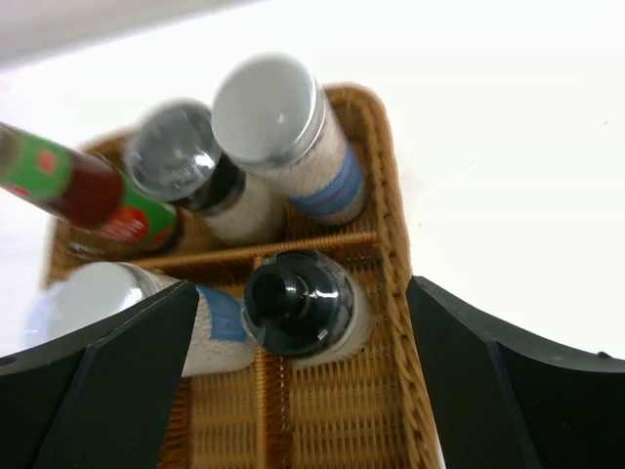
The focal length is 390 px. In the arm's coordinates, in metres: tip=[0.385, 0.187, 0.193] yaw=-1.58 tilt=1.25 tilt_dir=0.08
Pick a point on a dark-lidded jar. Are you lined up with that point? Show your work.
Dark-lidded jar: at (307, 312)
Where the gripper would land if lowered straight down: (329, 309)
Offset right in the image ~ -0.010 m
Offset up in the image ~ -0.002 m
Image right, in the arm's axes = (cos(yaw), sin(yaw)) = (cos(-1.58), sin(-1.58)) = (-0.009, -1.000)
Image up, in the arm's axes = (-sin(yaw), cos(yaw)) = (1.000, -0.009)
Move = offset right * image right + offset up * image up = -0.010 * (-0.009, -1.000) + (-0.002) * (1.000, -0.009) = (-0.002, 0.010) m
Target = tip + move = (0.385, 0.187) + (-0.002, 0.010) = (0.383, 0.197) m
Distance to move = sqrt((-0.002)**2 + 0.010**2) = 0.010 m
Lined up (within 0.02 m)? 0.010 < 0.02, so yes
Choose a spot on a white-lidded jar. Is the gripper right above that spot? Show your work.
White-lidded jar: at (276, 126)
Where the gripper would land if lowered straight down: (329, 309)
Offset right in the image ~ -0.014 m
Offset up in the image ~ 0.082 m
Image right, in the arm's axes = (cos(yaw), sin(yaw)) = (cos(-1.58), sin(-1.58)) = (-0.009, -1.000)
Image up, in the arm's axes = (-sin(yaw), cos(yaw)) = (1.000, -0.009)
Move = offset right * image right + offset up * image up = -0.014 * (-0.009, -1.000) + 0.082 * (1.000, -0.009) = (0.082, 0.013) m
Target = tip + move = (0.385, 0.187) + (0.082, 0.013) = (0.467, 0.200) m
Distance to move = sqrt(0.082**2 + 0.013**2) = 0.083 m
Lined up (within 0.02 m)? 0.083 >= 0.02, so no
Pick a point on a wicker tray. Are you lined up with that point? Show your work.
Wicker tray: at (356, 412)
Where the gripper would land if lowered straight down: (329, 309)
Offset right in the image ~ -0.008 m, after correcting for the viewing angle (in raw pixels, the point is right of the landing spot)
Offset up in the image ~ -0.055 m
Image right, in the arm's axes = (cos(yaw), sin(yaw)) = (cos(-1.58), sin(-1.58)) = (-0.009, -1.000)
Image up, in the arm's axes = (-sin(yaw), cos(yaw)) = (1.000, -0.009)
Move = offset right * image right + offset up * image up = -0.008 * (-0.009, -1.000) + (-0.055) * (1.000, -0.009) = (-0.055, 0.008) m
Target = tip + move = (0.385, 0.187) + (-0.055, 0.008) = (0.330, 0.195) m
Distance to move = sqrt((-0.055)**2 + 0.008**2) = 0.056 m
Lined up (within 0.02 m)? 0.056 >= 0.02, so no
